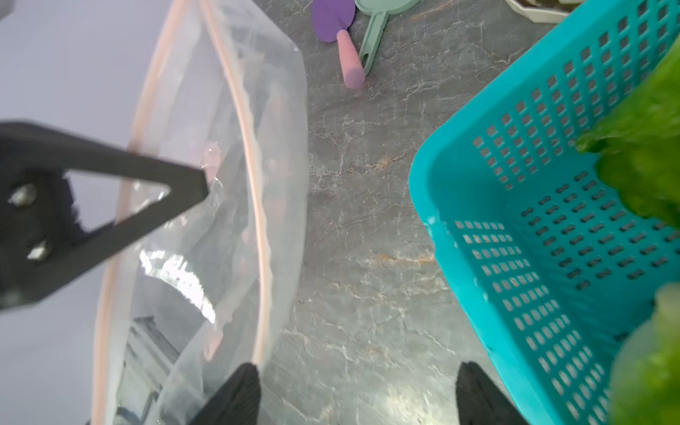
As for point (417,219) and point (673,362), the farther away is point (417,219).
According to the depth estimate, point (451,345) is 28 centimetres from the camera.
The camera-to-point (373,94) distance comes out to 38 centimetres.
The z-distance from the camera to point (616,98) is 21 centimetres.
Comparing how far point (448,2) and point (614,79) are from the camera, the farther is point (448,2).
